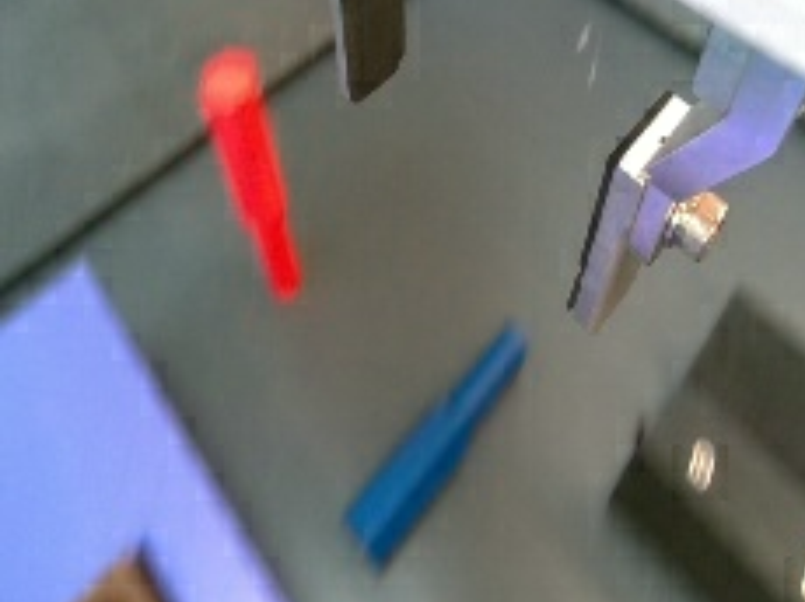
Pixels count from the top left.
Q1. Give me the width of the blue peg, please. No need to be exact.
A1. about 2 centimeters

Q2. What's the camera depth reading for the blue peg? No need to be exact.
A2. about 23 centimeters

